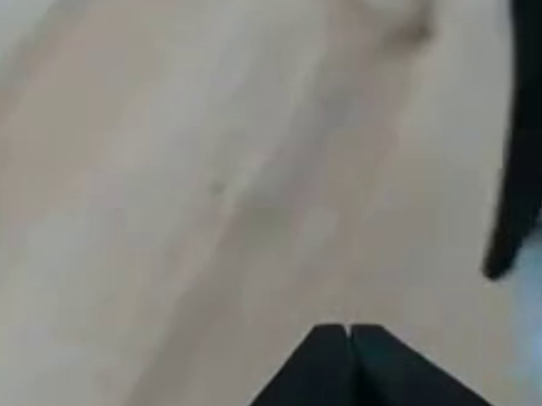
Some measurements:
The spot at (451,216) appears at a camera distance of 289 mm.
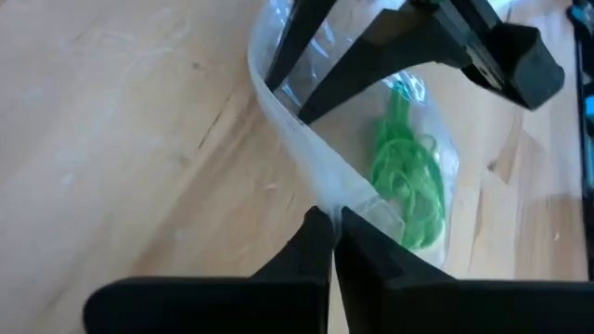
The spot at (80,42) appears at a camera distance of 119 mm.
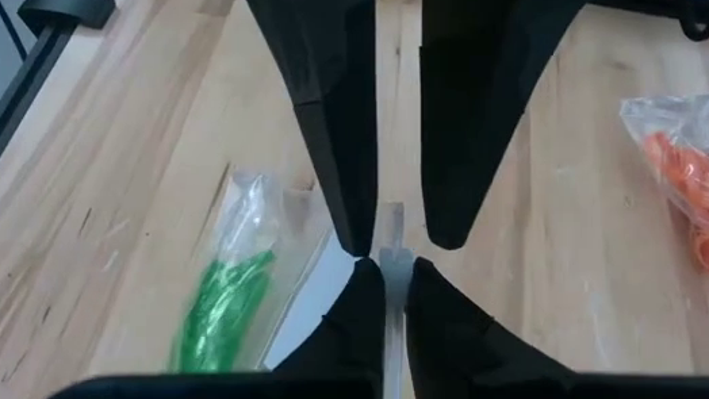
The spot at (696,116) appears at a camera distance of 284 mm.
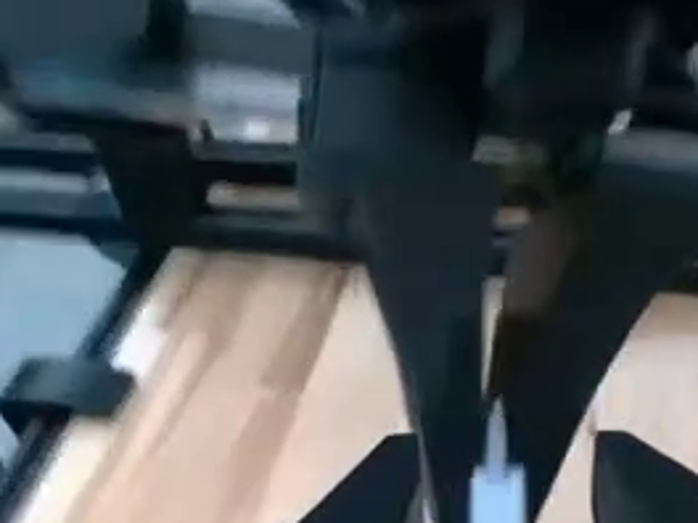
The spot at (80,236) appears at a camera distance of 474 mm.
